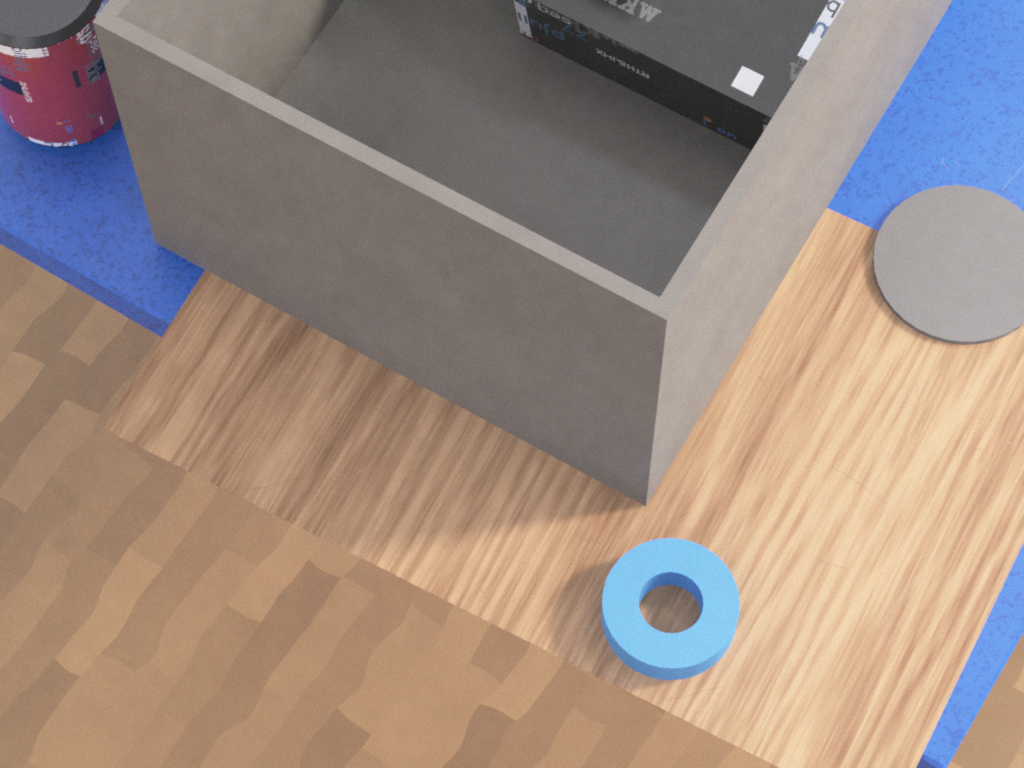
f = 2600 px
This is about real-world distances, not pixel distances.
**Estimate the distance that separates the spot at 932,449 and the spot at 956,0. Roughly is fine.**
0.3 m

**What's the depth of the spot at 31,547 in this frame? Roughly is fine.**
2.3 m

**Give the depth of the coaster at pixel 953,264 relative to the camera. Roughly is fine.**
1.4 m

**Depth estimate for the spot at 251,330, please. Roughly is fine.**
1.4 m

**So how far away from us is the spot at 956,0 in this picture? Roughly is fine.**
1.4 m

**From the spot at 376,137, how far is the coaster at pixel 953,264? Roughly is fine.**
0.3 m

